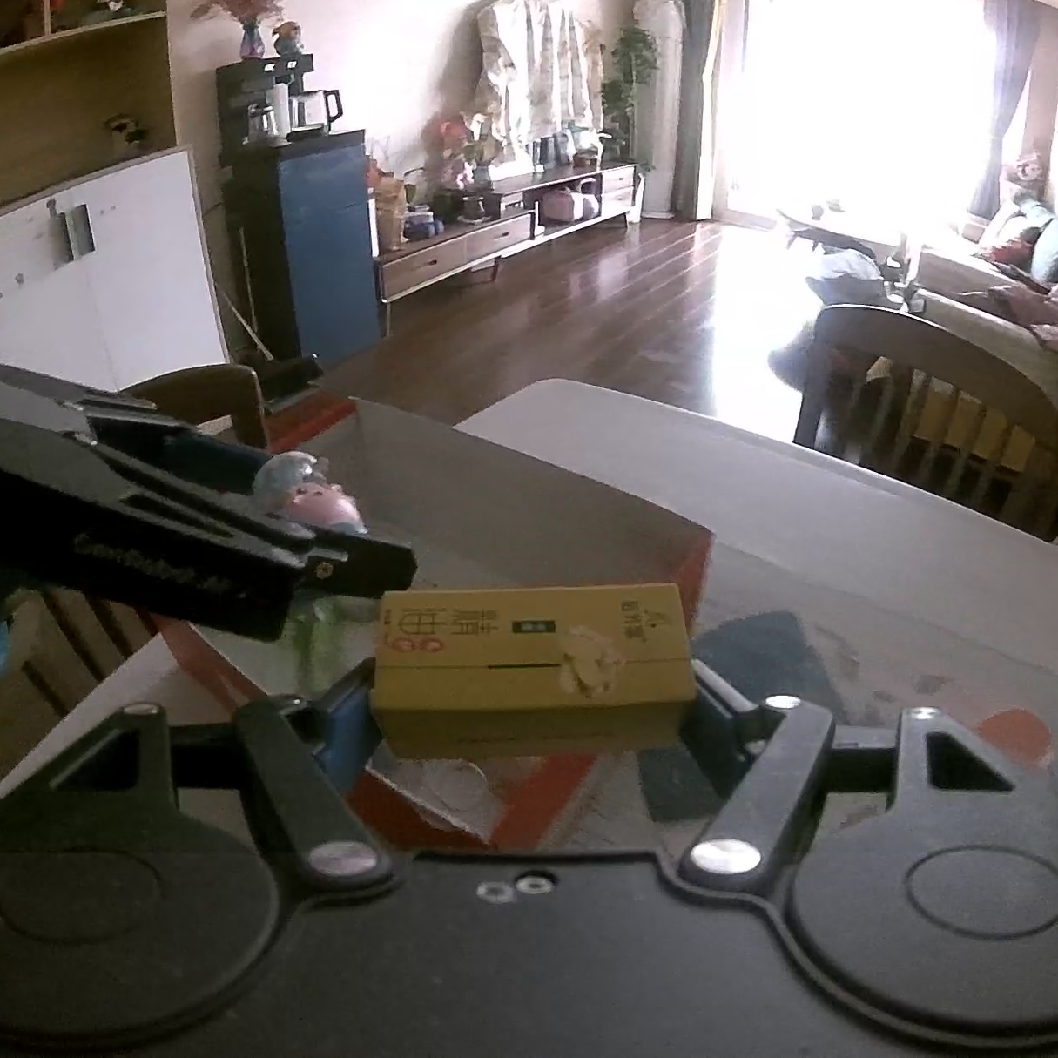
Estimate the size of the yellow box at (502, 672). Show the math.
Physical size ≈ 6.1 cm
Edges: (375, 676), (690, 667)
Apparent size = sqrt((690 - 375)^2 + (676 - 667)^2) = 315 px
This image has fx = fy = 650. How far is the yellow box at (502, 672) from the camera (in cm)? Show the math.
Distance = focal length * physical size / apparent size = 650 * 6.1 / 315 = 12.6 cm
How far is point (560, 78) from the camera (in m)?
3.123
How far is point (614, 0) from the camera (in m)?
3.328
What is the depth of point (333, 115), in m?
1.937
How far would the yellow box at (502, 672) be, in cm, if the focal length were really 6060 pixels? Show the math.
Distance = focal length * physical size / apparent size = 6060 * 6.1 / 315 = 117.4 cm
